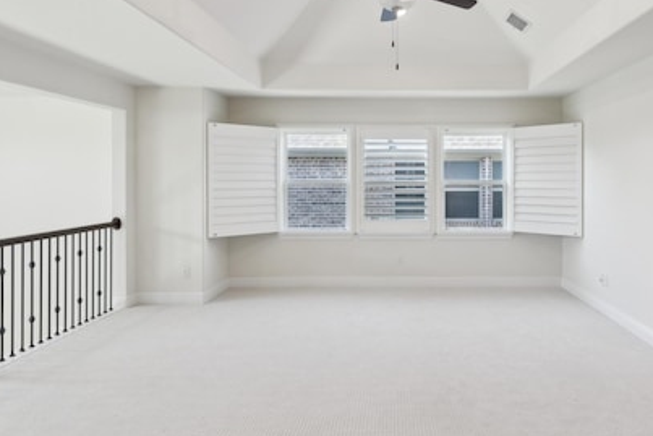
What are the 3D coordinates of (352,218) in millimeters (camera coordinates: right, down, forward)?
(357, -12, 6412)

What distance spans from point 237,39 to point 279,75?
905 mm

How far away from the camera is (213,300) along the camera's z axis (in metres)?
6.01

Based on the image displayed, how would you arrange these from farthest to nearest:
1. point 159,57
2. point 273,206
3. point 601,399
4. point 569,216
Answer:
1. point 273,206
2. point 569,216
3. point 159,57
4. point 601,399

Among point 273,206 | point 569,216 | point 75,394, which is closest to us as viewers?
point 75,394

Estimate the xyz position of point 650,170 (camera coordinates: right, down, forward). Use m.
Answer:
(2.76, -0.39, 3.86)

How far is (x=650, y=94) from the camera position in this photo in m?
3.80

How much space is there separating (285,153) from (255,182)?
0.59 m

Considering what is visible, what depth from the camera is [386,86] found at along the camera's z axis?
5.53 meters

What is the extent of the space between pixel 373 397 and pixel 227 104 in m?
4.37

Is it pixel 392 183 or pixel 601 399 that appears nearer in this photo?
pixel 601 399

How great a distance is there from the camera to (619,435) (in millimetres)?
2622

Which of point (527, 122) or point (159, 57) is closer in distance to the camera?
point (159, 57)

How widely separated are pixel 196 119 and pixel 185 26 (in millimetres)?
2144

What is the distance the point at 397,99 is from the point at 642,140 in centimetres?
298

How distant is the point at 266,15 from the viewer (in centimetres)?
457

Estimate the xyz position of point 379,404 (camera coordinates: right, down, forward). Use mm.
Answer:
(349, 1153, 3173)

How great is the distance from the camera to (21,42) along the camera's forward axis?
4.06m

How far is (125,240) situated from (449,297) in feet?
12.0

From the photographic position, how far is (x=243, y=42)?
16.0 ft

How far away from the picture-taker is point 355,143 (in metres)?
6.31

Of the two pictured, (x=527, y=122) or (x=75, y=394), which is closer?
(x=75, y=394)

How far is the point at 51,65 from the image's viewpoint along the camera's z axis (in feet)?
14.8
